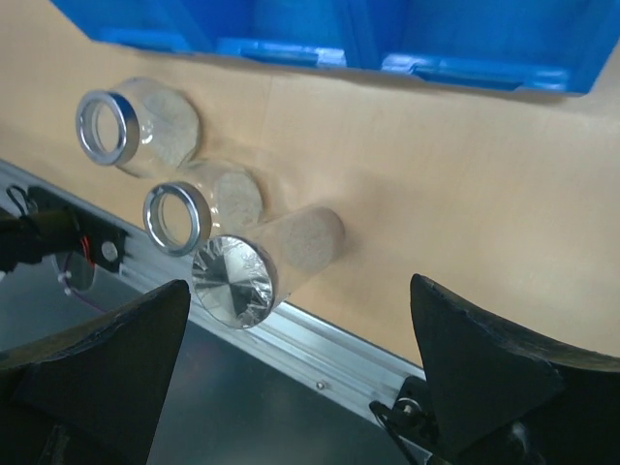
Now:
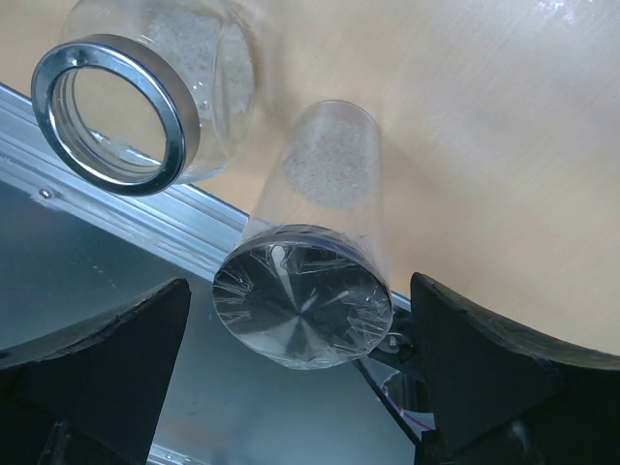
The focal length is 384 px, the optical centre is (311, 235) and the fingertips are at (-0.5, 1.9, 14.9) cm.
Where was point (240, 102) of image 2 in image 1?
[245, 211]
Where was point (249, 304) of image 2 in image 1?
[207, 281]
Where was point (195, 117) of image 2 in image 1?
[209, 217]
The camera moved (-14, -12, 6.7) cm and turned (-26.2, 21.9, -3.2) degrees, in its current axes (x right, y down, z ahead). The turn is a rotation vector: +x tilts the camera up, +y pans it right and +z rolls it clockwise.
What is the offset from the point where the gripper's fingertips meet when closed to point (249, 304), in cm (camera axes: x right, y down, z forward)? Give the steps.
Same point in image 1: (207, 281)
Lens distortion: small
With the camera's turn undone = (207, 281) rotated by (26.2, -21.9, 3.2) degrees = (7, 75)
Disparity in x = 7 - 249 = -242 px
Pixels from centre = 7 - 311 = -304 px
Depth = (focal length × move right - pixels from centre × move ahead) / disparity = (384 × (-14) - (-304) × 6.7) / (-242) = (-5376 - (-2036.8)) / (-242) = -3339.2 / (-242) = 13.8 cm
Right of the camera = (x - centre x) × depth / focal length = (249 - 311) × 13.8 / 384 = -2.2 cm
Down from the camera = (y - centre y) × depth / focal length = (304 - 235) × 13.8 / 384 = 2.5 cm
Offset = (right, down, depth) - fingertips = (-2.2, 2.5, 13.8) - (-0.5, 1.9, 14.9) = (-1.7, 0.6, -1.1) cm
Between the fingers? yes
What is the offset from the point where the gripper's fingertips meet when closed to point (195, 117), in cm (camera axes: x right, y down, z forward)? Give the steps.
Same point in image 1: (209, 217)
Lens distortion: small
With the camera's turn undone = (209, 217) rotated by (26.2, -21.9, 3.2) degrees = (-7, -22)
Disparity in x = -7 - 195 = -202 px
Pixels from centre = -7 - 311 = -318 px
Depth = (focal length × move right - pixels from centre × move ahead) / disparity = (384 × (-14) - (-318) × 6.7) / (-202) = (-5376 - (-2130.6)) / (-202) = -3245.4 / (-202) = 16.1 cm
Right of the camera = (x - centre x) × depth / focal length = (195 - 311) × 16.1 / 384 = -4.9 cm
Down from the camera = (y - centre y) × depth / focal length = (117 - 235) × 16.1 / 384 = -4.9 cm
Offset = (right, down, depth) - fingertips = (-4.9, -4.9, 16.1) - (-0.5, 1.9, 14.9) = (-4.4, -6.8, 1.2) cm
Between the fingers? no
